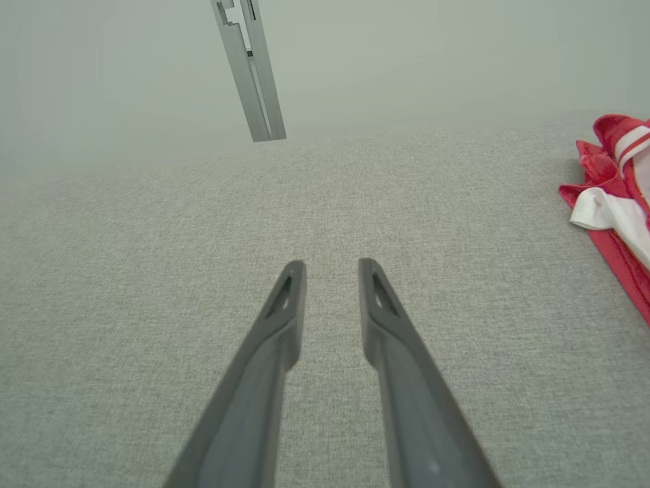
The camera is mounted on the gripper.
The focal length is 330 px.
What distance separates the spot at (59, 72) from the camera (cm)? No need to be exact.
67 cm
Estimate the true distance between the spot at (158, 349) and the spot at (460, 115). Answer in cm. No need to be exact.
70 cm
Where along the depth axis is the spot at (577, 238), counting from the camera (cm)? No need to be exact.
23 cm
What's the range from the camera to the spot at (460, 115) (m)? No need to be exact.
0.69 m
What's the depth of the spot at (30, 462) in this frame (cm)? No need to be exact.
17 cm
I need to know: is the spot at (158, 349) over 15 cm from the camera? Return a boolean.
true
